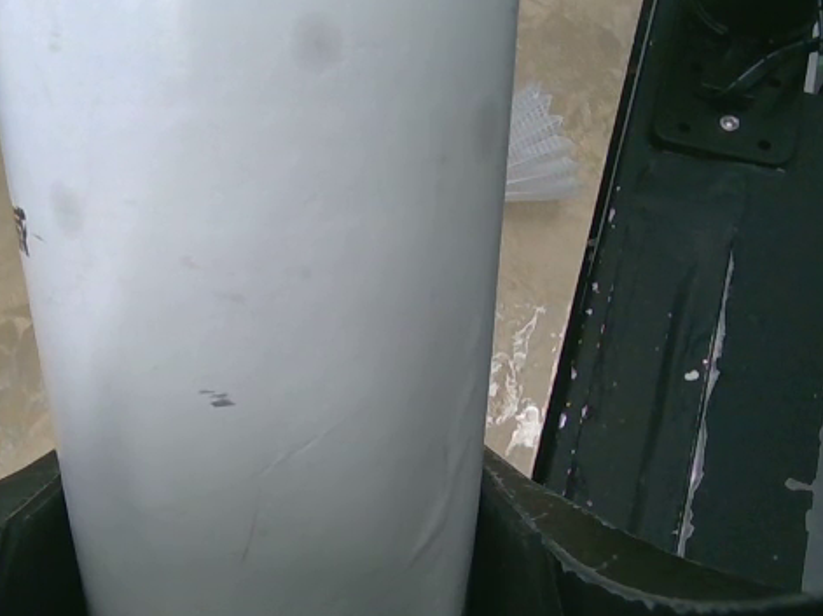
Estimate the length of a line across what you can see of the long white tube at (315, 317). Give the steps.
Physical size ≈ 5.4 cm
Endpoints: (35, 317), (491, 317)
Size in pixels = 491 - 35 = 456 px
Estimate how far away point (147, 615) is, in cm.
8.3
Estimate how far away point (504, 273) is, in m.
0.353
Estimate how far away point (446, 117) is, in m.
0.068
